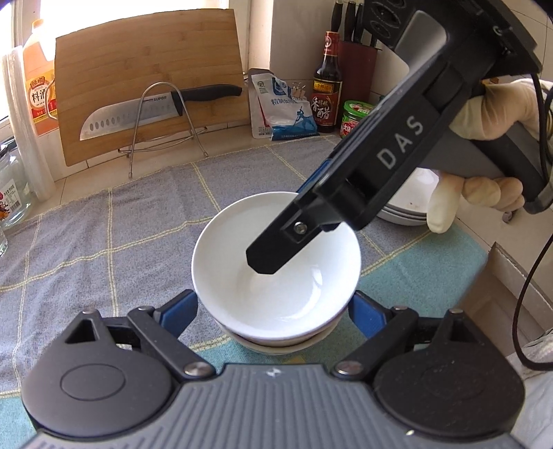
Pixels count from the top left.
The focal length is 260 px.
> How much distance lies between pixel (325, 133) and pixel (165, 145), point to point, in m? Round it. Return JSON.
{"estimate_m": 0.36}
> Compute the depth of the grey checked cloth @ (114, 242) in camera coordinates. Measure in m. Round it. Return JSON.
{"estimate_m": 0.28}
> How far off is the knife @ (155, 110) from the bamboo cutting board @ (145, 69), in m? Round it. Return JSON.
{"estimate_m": 0.08}
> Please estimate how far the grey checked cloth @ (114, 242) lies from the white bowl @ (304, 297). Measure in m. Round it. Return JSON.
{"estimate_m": 0.25}
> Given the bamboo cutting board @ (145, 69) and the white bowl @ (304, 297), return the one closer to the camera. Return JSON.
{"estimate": "white bowl"}
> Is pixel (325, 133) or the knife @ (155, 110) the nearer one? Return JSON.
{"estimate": "knife @ (155, 110)"}
